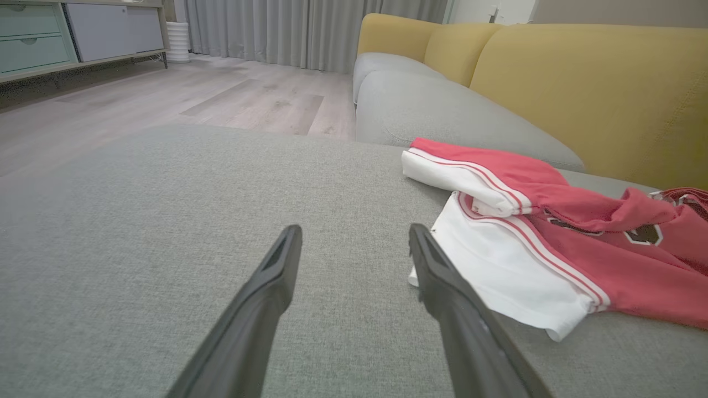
<question>Measure pixel <121, 189> to the white sleeve near <487, 254>, straight line.</question>
<answer>340 millimeters</answer>
<question>Range to the white sleeve near <487, 254>?</question>
<answer>214 millimeters</answer>
<question>Work out how far pixel <108, 271> is from the camera's viewpoint.</question>
<answer>180 millimeters</answer>
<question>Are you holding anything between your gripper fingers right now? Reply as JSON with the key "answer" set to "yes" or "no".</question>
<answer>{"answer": "no"}</answer>
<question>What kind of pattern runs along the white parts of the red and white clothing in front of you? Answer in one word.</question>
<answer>Stripes</answer>
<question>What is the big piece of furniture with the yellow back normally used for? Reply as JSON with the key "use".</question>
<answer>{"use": "sitting"}</answer>
<question>Find the distance between pixel <531, 74> and the camera.</question>
<answer>991 millimeters</answer>
